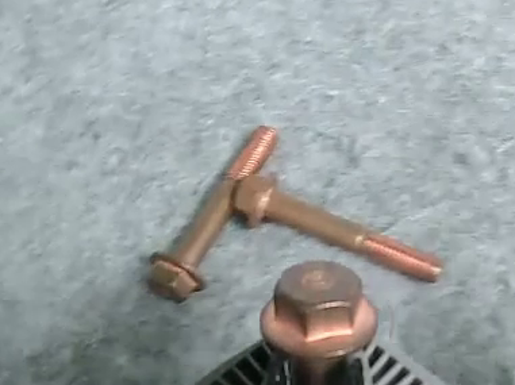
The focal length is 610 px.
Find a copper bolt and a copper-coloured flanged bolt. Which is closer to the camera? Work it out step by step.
Copper bolt: pixel (260, 201), depth ≈ 21.2 cm
Copper-coloured flanged bolt: pixel (319, 318), depth ≈ 11.5 cm
Compare the depths: 11.5 < 21.2
Closer: copper-coloured flanged bolt
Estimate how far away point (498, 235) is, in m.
0.221
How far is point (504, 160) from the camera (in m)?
0.237
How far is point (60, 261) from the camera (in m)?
0.213
